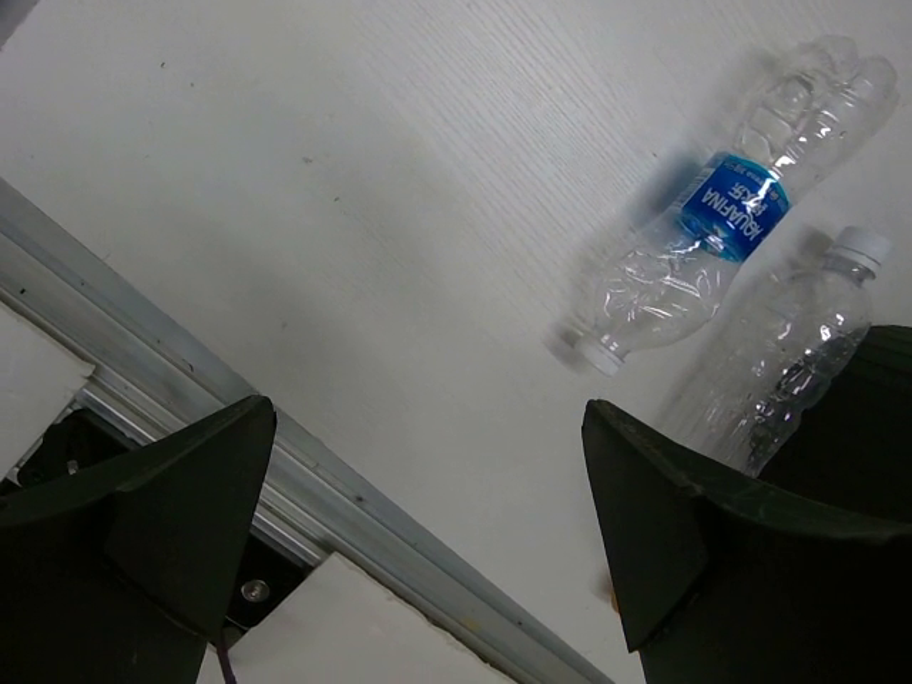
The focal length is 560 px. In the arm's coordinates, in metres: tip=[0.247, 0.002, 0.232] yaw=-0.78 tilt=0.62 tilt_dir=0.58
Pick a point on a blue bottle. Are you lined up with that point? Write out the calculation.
Blue bottle: at (713, 235)
Going straight down, the gripper lands at: (390, 280)
Gap right in the picture: about 0.183 m
Gap up in the picture: about 0.031 m
Picture right, in the arm's axes = (cos(yaw), sin(yaw)) = (cos(-0.78), sin(-0.78)) = (0.711, -0.703)
Picture up, in the arm's axes = (-sin(yaw), cos(yaw)) = (0.703, 0.711)
Move = gap right * picture right + gap up * picture up = 0.183 * (0.711, -0.703) + 0.031 * (0.703, 0.711) = (0.152, -0.107) m
New position = tip + move = (0.247, 0.002) + (0.152, -0.107) = (0.399, -0.105) m
Distance to move = sqrt(0.152^2 + (-0.107)^2) = 0.186 m
Lined up (within 0.02 m)? 0.186 >= 0.02, so no
